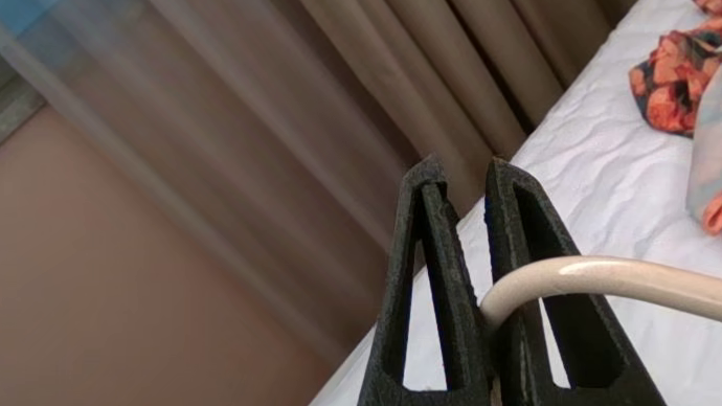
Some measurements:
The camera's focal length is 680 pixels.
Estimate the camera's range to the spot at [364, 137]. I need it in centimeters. 171.9
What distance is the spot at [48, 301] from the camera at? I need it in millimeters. 1408
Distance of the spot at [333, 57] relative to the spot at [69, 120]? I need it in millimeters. 627
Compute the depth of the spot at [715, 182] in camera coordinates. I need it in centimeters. 73.7
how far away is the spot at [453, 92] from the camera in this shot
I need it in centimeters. 170.5
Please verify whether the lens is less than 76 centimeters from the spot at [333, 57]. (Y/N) N
